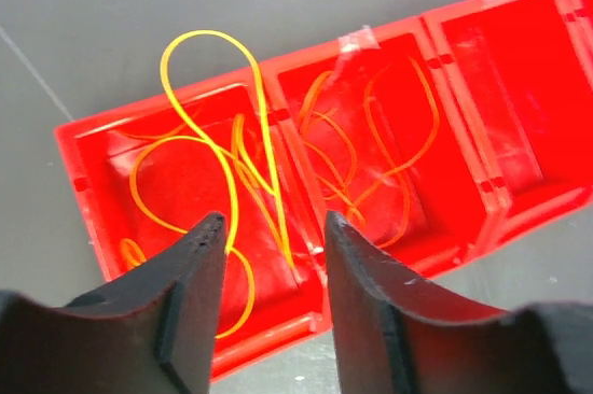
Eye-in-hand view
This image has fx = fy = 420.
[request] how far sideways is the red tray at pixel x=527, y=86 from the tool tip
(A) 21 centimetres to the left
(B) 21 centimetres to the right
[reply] (B) 21 centimetres to the right
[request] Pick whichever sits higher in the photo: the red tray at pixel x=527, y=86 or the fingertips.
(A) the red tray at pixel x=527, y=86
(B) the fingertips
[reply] (A) the red tray at pixel x=527, y=86
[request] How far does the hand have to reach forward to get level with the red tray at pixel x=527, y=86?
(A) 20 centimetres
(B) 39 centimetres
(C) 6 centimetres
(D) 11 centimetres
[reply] (A) 20 centimetres
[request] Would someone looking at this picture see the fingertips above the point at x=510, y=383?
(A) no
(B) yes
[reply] (B) yes
